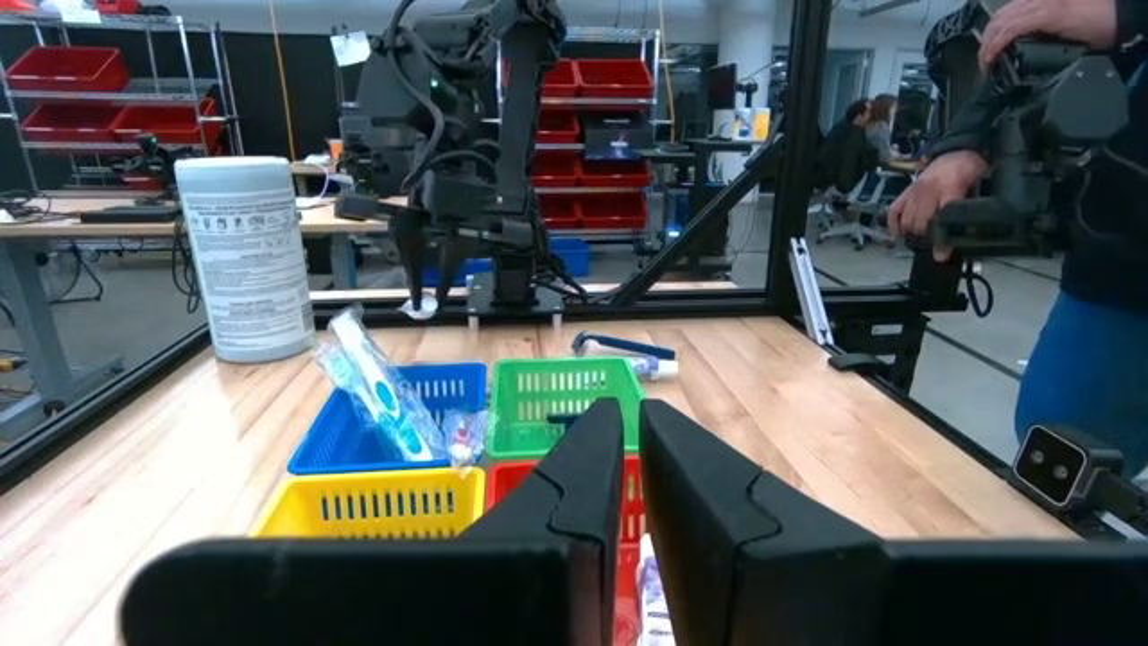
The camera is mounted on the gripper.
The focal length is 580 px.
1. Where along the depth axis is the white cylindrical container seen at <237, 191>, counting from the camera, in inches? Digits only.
22.6
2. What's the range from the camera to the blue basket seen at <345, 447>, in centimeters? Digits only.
39.3
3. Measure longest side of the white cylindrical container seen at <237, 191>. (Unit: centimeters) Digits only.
20.9
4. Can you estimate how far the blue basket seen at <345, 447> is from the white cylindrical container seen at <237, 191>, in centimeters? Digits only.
33.6
